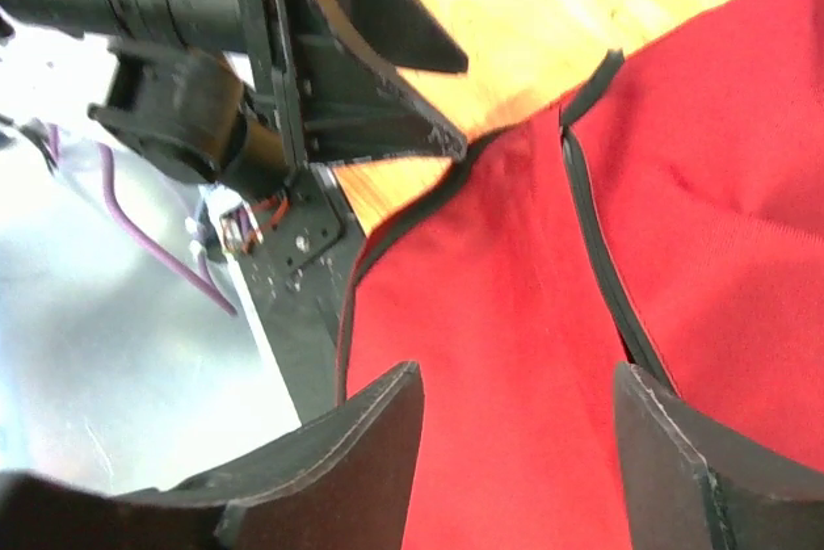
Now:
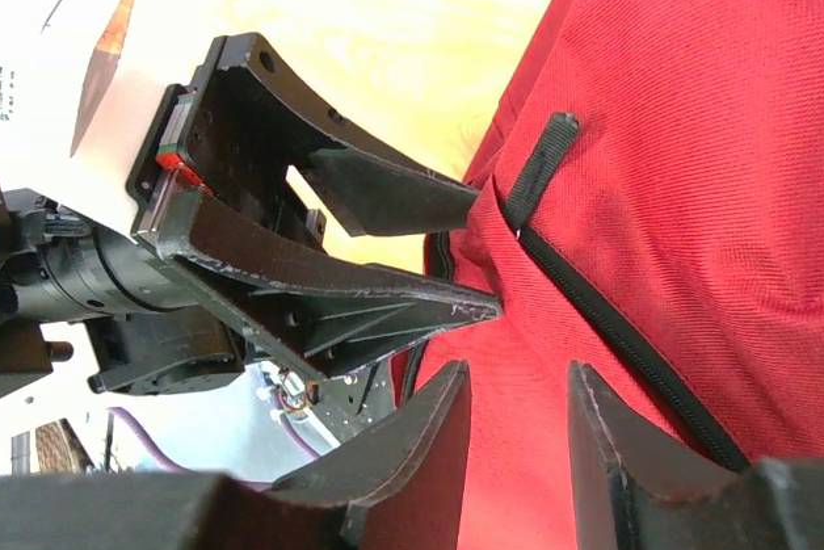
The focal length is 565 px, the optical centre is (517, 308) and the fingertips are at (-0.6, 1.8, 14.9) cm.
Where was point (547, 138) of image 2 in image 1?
[601, 68]
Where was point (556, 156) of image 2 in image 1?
[605, 81]
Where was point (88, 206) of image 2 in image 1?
out of view
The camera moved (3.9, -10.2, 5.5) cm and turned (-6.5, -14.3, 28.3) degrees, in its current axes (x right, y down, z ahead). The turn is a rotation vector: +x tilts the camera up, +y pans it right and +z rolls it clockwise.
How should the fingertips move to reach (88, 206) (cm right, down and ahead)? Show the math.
Same point in image 1: out of view, so can't triangulate
Depth by eye ≈ 16.7 cm
Right of the camera ≈ -12.9 cm
Down from the camera ≈ -3.0 cm
Offset = (right, down, depth) − fingertips = (-12.9, -3.0, 16.7) − (-0.6, 1.8, 14.9) = (-12.3, -4.8, 1.8) cm
Between the fingers? no
